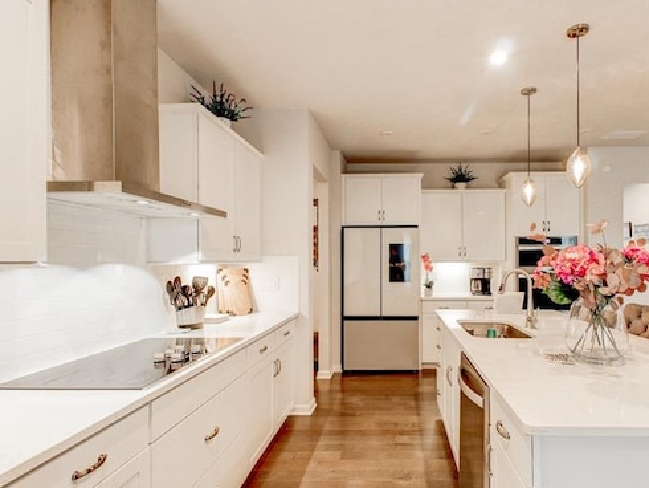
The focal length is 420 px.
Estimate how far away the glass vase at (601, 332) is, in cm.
181.8
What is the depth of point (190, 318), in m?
2.689
